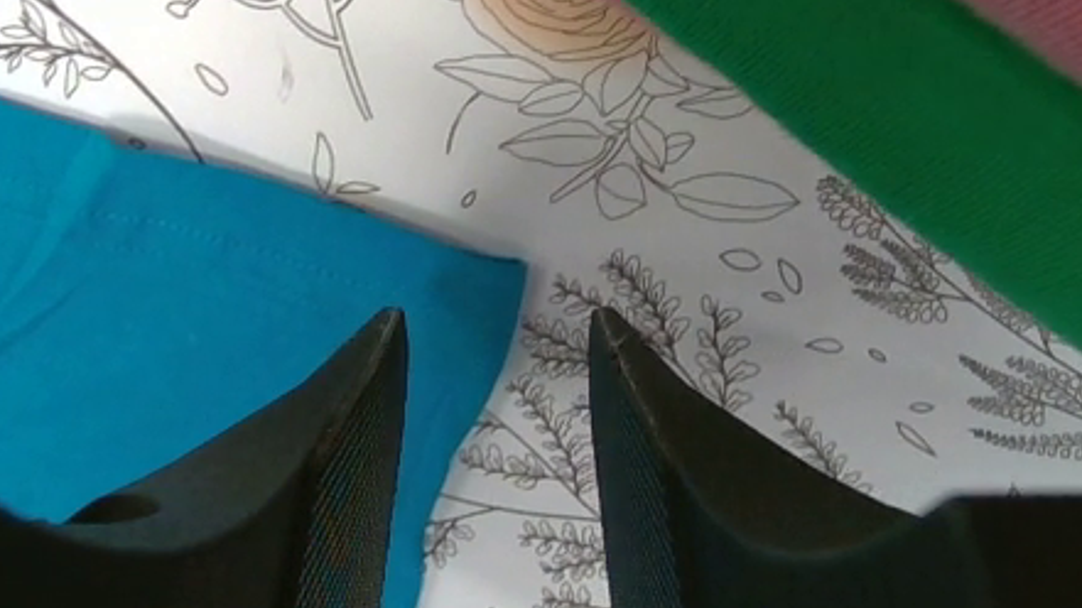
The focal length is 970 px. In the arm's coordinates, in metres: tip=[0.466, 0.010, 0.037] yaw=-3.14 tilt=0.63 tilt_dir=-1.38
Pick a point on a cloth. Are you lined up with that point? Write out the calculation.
Cloth: pixel (8, 305)
Going straight down, the gripper lands at: (514, 280)
Error right in the image ≈ -0.100 m
Error up in the image ≈ -0.010 m
Image right, in the arm's axes = (cos(yaw), sin(yaw)) = (cos(-3.14), sin(-3.14)) = (-1.000, -0.002)
Image up, in the arm's axes = (-sin(yaw), cos(yaw)) = (0.002, -1.000)
Move = error right * image right + error up * image up = -0.100 * (-1.000, -0.002) + (-0.010) * (0.002, -1.000) = (0.100, 0.010) m
Target = tip + move = (0.466, 0.010) + (0.100, 0.010) = (0.566, 0.020) m
Length of the move = sqrt(0.100^2 + 0.010^2) = 0.100 m
Lined up (within 0.02 m)? 0.100 >= 0.02, so no
